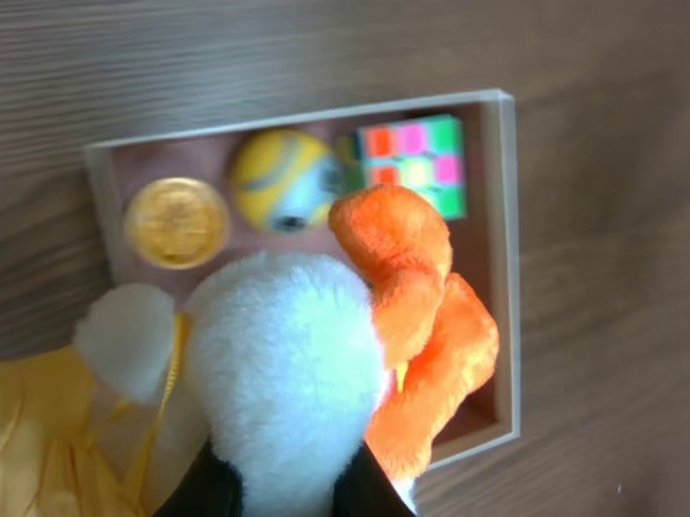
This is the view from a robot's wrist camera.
**Question:** If the photo were rotated 180 degrees, would the colourful puzzle cube at (406, 152) be to the left or right of the round toy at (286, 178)?
**Answer:** Left.

**Question:** From the viewpoint of someone looking back toward the camera, is the round toy right of the colourful puzzle cube at (406, 152)?
**Answer:** Yes.

